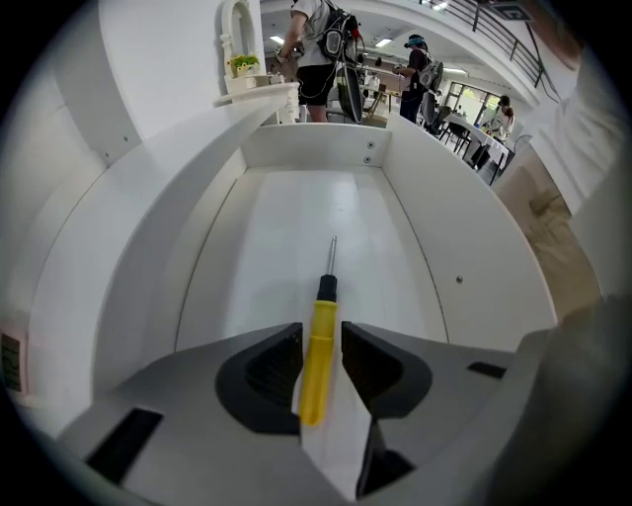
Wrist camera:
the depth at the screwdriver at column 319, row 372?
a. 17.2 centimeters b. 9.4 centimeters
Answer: b
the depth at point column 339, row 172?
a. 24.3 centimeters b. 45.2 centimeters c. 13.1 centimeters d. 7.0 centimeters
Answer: a
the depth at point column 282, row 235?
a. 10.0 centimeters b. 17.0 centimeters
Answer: b
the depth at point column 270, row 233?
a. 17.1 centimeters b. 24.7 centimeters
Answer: a
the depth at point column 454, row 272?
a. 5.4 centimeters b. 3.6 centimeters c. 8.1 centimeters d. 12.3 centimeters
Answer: d
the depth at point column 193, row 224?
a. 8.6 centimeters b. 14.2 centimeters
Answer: b
